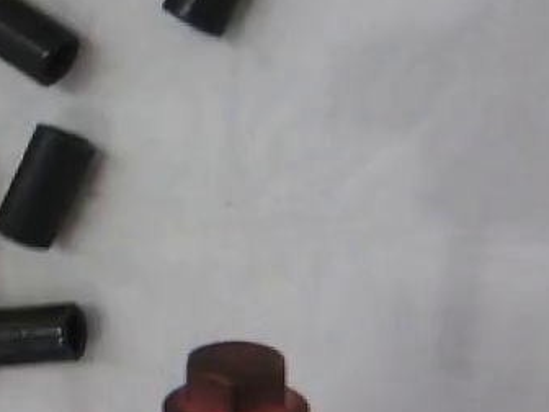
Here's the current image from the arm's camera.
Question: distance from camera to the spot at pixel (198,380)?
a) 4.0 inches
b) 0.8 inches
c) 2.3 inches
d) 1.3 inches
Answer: a

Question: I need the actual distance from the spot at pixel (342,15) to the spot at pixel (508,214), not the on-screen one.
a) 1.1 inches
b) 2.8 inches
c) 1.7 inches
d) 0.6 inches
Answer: b

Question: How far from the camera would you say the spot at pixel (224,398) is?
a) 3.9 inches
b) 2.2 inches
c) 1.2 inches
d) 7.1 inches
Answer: a

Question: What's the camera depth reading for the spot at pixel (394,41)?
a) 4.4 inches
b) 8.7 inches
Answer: b

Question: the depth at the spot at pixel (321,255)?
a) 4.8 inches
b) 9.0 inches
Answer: b

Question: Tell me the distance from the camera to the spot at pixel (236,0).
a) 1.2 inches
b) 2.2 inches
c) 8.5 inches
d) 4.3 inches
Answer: c

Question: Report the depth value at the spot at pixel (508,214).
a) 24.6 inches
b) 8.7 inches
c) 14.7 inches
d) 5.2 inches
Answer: b

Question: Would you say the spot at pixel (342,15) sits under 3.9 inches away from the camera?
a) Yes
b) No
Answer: b

